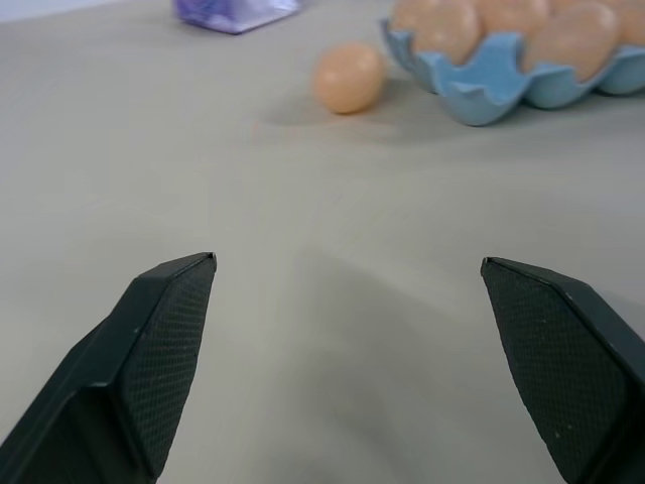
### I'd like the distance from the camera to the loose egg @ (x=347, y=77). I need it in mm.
~230 mm

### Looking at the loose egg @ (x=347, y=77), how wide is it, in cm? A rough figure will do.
~5 cm

